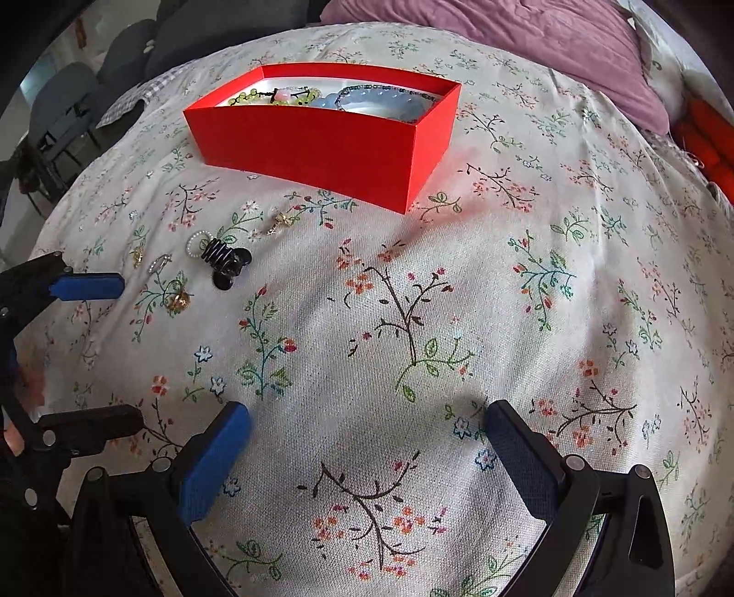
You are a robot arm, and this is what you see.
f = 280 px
Q1. i need the depth for the red box at (330, 152)
Answer in a sentence.
A1. The estimated depth of the red box at (330, 152) from the camera is 5.1 inches.

Q2. Compute the depth of pixel (372, 538) in camera coordinates. Answer in a sentence.
A2. From the viewpoint of this photo, pixel (372, 538) is 3.2 inches away.

Q3. From where the camera stands, is pixel (379, 90) or pixel (406, 460) closer? Answer in a sentence.
A3. Of pixel (379, 90) and pixel (406, 460), the camera is closer to pixel (406, 460).

Q4. Which is closer to where the photo was taken from, pixel (180, 272) or pixel (562, 454)? Answer in a sentence.
A4. Between pixel (180, 272) and pixel (562, 454), the one closer to the camera is pixel (562, 454).

Q5. How much depth separates pixel (485, 440) from pixel (284, 97)? Answer in a sentence.
A5. Pixel (284, 97) is more remote from the camera than pixel (485, 440) by 2.2 inches.

